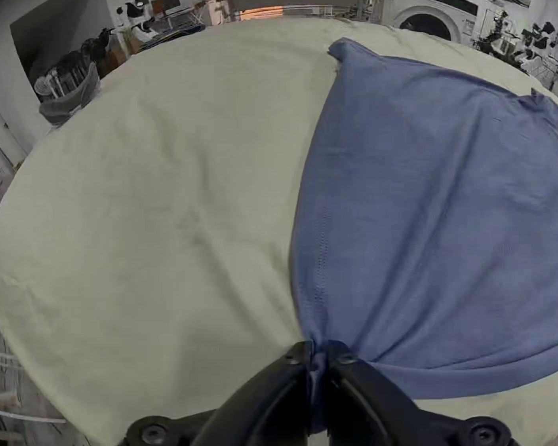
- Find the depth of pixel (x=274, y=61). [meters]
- Approx. 0.290 meters
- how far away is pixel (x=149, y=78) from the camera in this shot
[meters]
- Approx. 0.342 meters
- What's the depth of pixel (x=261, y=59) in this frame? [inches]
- Approx. 11.8 inches
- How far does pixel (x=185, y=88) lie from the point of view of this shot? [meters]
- Approx. 0.271 meters
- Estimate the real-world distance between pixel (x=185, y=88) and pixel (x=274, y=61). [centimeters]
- Approx. 13.5 centimeters
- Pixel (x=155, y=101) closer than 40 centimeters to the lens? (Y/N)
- Y
